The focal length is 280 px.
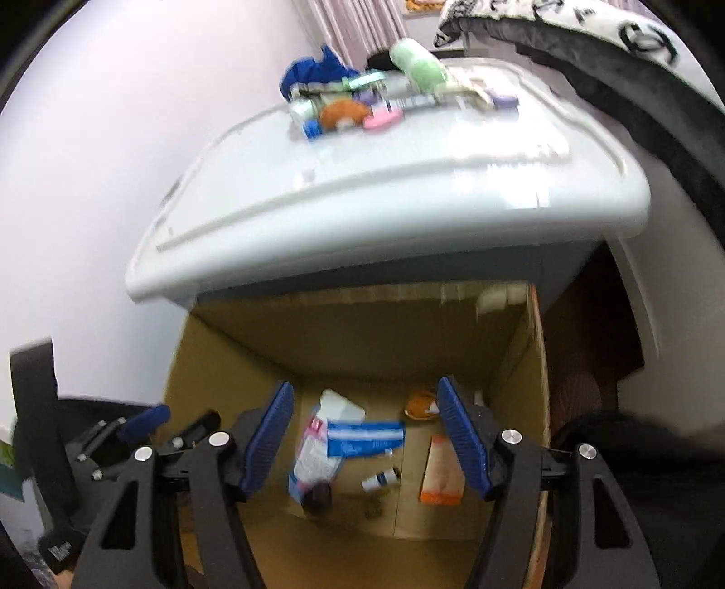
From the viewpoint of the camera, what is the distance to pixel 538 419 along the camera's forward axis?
152mm

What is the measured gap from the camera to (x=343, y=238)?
0.630 feet

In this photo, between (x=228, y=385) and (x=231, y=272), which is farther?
(x=228, y=385)

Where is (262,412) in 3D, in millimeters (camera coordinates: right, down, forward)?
(-37, 35, 90)

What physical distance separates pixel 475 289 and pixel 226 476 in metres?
0.190

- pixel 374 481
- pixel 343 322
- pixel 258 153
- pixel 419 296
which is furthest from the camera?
pixel 374 481

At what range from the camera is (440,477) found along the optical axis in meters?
0.373

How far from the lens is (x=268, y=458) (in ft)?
0.266

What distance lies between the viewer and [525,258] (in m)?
0.213

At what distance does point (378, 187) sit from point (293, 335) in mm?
192

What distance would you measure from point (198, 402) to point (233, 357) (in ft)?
0.285

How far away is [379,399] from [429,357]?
0.585 ft

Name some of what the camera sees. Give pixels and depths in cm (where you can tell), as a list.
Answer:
- blue packet (362,437): 41.1 cm
- orange carton (442,475): 37.4 cm
- green roll (417,63)
- tissue pack (313,458): 41.5 cm

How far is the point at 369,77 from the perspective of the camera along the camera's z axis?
276 mm

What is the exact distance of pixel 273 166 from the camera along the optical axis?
0.290m

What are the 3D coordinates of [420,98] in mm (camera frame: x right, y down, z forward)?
(67, -269, 264)

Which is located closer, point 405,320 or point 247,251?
point 247,251

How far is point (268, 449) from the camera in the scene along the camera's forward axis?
83 millimetres
